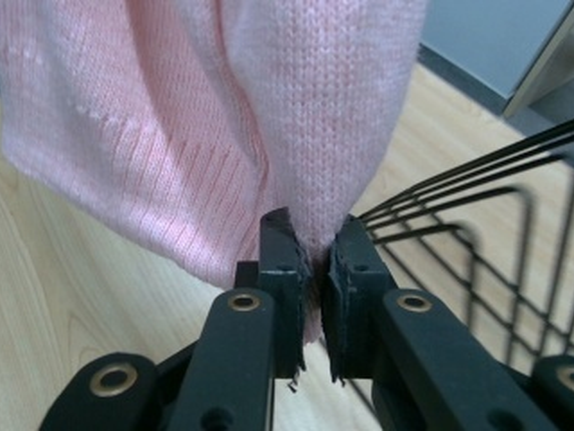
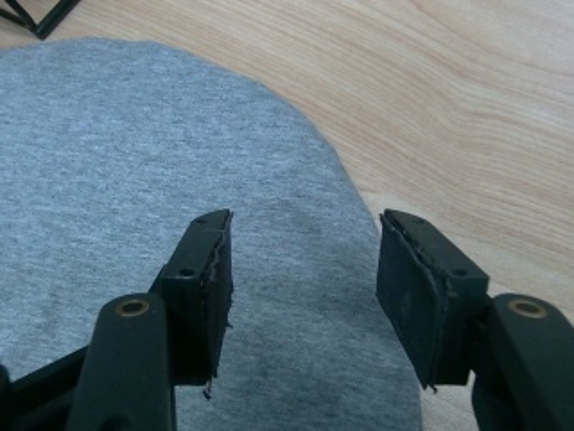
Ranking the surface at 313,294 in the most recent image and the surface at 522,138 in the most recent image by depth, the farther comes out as the surface at 522,138 in the most recent image.
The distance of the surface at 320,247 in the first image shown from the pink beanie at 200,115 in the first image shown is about 7.1 cm.
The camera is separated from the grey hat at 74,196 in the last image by 13.6 cm.
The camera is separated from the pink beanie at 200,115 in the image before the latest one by 13.6 cm.
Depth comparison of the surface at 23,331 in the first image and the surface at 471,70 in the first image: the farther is the surface at 471,70 in the first image.
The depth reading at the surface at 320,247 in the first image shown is 9.3 cm.
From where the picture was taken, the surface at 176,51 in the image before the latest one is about 12.7 cm away.
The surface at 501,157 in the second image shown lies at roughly 15.0 cm from the camera.
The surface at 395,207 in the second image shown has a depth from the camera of 14.3 cm.
